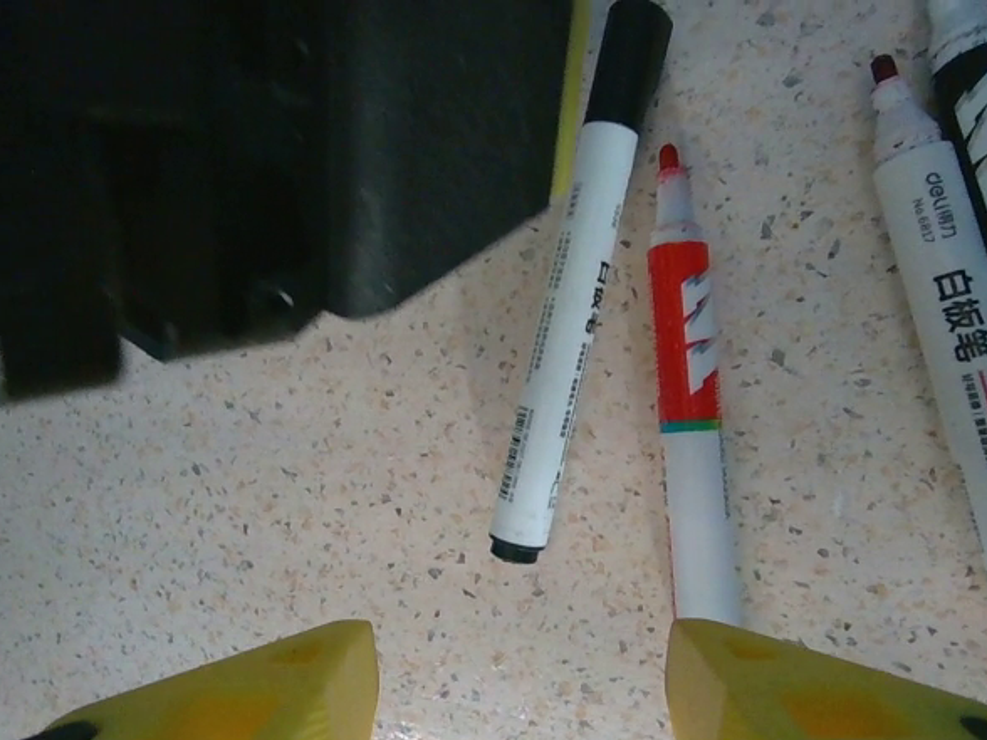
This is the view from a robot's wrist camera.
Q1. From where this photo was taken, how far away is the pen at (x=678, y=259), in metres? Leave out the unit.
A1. 0.157

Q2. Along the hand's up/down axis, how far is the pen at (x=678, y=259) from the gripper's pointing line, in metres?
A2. up by 0.035

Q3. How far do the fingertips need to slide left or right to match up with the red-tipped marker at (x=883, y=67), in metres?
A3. right by 0.080

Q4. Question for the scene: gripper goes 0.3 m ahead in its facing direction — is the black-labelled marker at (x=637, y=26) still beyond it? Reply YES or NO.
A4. NO

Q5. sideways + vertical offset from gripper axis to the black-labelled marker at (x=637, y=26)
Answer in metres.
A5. right by 0.029, then up by 0.086

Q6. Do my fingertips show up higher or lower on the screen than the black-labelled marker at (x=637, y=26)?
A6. lower

